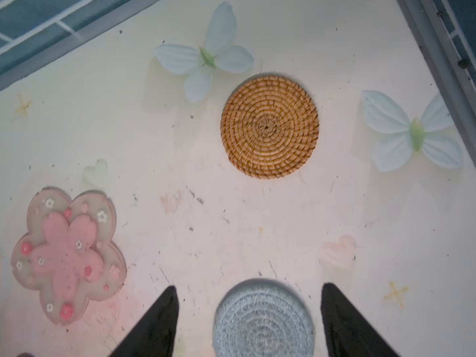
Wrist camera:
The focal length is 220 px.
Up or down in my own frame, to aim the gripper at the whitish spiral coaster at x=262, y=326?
down
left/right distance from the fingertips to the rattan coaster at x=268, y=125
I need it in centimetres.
right: 2.6 cm
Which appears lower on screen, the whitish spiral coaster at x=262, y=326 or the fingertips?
the whitish spiral coaster at x=262, y=326
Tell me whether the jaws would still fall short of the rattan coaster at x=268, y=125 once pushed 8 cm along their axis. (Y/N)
Y
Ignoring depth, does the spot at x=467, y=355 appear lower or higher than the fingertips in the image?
lower
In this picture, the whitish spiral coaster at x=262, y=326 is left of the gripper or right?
right
